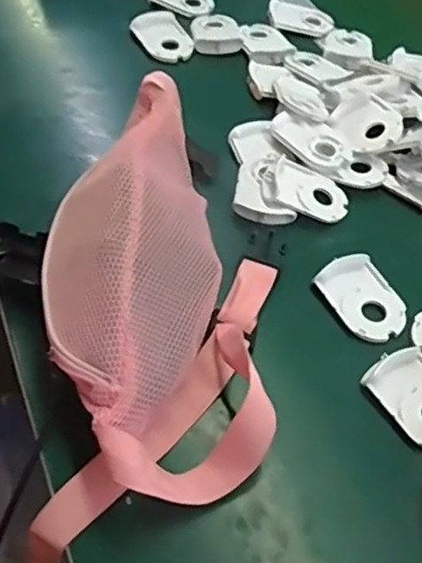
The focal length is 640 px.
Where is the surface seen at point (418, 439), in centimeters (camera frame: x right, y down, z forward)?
(15.2, 11.6, 46.3)

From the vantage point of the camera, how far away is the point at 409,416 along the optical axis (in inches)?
18.66

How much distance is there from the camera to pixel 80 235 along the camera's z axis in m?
0.48

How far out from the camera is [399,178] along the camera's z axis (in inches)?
25.04

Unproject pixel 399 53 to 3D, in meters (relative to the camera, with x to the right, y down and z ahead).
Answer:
(0.227, -0.274, 0.773)

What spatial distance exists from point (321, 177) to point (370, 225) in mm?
69

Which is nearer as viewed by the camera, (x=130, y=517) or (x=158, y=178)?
(x=130, y=517)

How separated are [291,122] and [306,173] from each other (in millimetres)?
66

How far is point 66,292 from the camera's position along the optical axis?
0.46 metres

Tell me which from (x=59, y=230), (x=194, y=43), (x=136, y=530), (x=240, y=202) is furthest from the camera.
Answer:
(x=194, y=43)

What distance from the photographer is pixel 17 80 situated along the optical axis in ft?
2.25

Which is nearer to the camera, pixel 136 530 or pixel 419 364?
pixel 136 530

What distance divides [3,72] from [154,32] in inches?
7.54

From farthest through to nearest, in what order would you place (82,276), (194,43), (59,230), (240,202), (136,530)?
1. (194,43)
2. (240,202)
3. (59,230)
4. (82,276)
5. (136,530)

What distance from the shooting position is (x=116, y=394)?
40.2cm

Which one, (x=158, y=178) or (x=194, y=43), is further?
(x=194, y=43)

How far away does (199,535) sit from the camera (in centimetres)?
41.6

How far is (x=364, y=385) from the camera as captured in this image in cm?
48.9

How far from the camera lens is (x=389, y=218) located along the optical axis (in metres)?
0.62

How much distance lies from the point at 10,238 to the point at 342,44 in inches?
19.61

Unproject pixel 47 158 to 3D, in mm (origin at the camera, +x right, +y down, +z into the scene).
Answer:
(-161, -120, 639)

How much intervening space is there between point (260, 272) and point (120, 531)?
0.24 metres

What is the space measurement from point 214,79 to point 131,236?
0.35m
